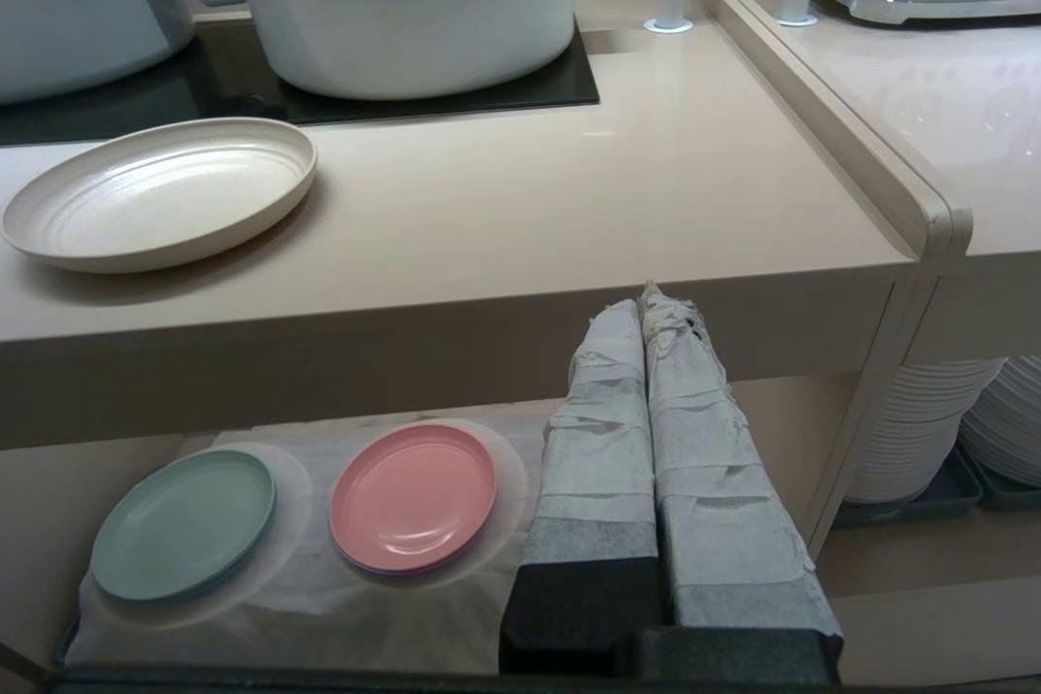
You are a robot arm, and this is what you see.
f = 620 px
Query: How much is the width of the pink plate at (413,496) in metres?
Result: 0.192
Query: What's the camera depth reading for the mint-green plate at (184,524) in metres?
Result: 0.721
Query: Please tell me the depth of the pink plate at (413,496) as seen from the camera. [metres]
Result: 0.730
